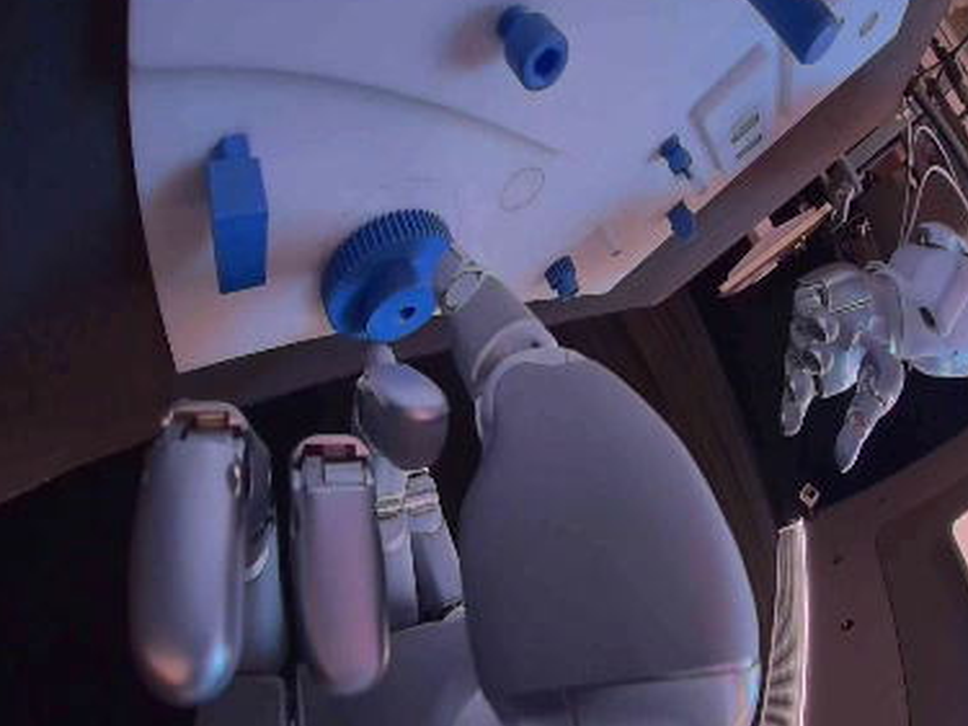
Depth comparison between the small blue block near (x=236, y=182) and the small blue gear near (x=380, y=285): which is farther?
Answer:
the small blue gear
How long is the small blue block near (x=236, y=182), as best you can tell? Roughly is fine.
Answer:
roughly 3 cm
distance the small blue gear near (x=380, y=285) and the small blue block near (x=236, y=182)
Roughly is fine.
Answer:
roughly 7 cm
